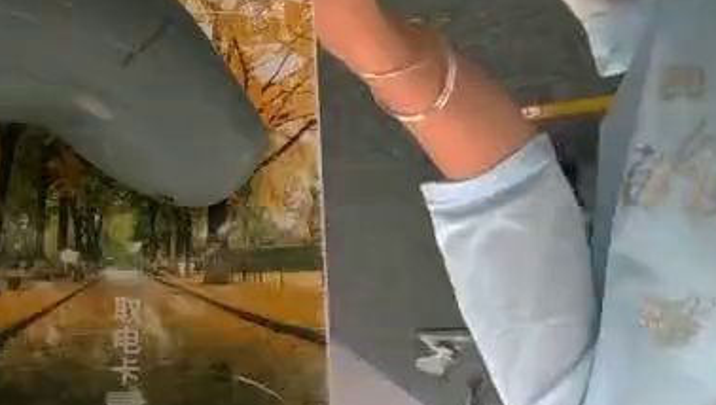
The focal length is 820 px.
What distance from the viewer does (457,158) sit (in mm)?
617

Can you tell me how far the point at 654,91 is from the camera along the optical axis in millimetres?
644

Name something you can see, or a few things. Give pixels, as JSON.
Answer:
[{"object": "card", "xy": [139, 288]}]

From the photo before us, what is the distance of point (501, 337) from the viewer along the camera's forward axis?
65.1 centimetres

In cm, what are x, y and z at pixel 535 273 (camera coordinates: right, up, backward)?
(12.9, -5.4, -63.5)

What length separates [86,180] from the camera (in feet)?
0.375

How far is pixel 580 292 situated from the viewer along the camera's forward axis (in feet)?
2.094

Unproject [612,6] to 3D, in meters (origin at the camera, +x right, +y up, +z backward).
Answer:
(0.195, 0.152, -0.693)

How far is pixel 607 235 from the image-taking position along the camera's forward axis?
2.131 ft

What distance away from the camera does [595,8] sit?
2.304 feet

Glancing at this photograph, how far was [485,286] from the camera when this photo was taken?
64.7 cm
